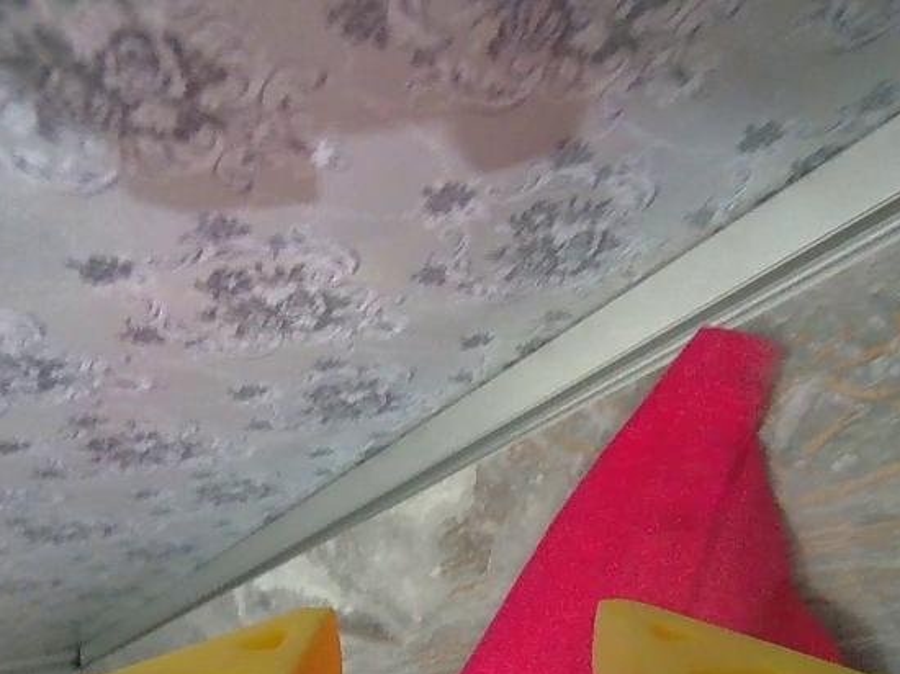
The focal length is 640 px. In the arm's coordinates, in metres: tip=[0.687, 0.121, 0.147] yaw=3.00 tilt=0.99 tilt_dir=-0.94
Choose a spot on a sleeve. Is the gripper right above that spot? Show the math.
Sleeve: at (655, 524)
Going straight down, the gripper lands at: (777, 579)
Offset right in the image: about -0.034 m
Offset up in the image: about 0.015 m
Image right, in the arm's axes = (cos(yaw), sin(yaw)) = (cos(3.00), sin(3.00)) = (-0.990, 0.141)
Image up, in the arm's axes = (-sin(yaw), cos(yaw)) = (-0.141, -0.990)
Move = offset right * image right + offset up * image up = -0.034 * (-0.990, 0.141) + 0.015 * (-0.141, -0.990) = (0.032, -0.020) m
New position = tip + move = (0.687, 0.121) + (0.032, -0.020) = (0.719, 0.101) m
Distance to move = sqrt(0.032^2 + (-0.020)^2) = 0.038 m
Lined up (within 0.02 m)? 0.038 >= 0.02, so no
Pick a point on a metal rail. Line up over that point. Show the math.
Metal rail: at (671, 295)
Going straight down, the gripper lands at: (777, 579)
Offset right in the image: about -0.025 m
Offset up in the image: about 0.087 m
Image right, in the arm's axes = (cos(yaw), sin(yaw)) = (cos(3.00), sin(3.00)) = (-0.990, 0.141)
Image up, in the arm's axes = (-sin(yaw), cos(yaw)) = (-0.141, -0.990)
Move = offset right * image right + offset up * image up = -0.025 * (-0.990, 0.141) + 0.087 * (-0.141, -0.990) = (0.012, -0.090) m
New position = tip + move = (0.687, 0.121) + (0.012, -0.090) = (0.699, 0.031) m
Distance to move = sqrt(0.012^2 + (-0.090)^2) = 0.091 m
Lined up before moving (within 0.02 m)? 0.091 >= 0.02, so no
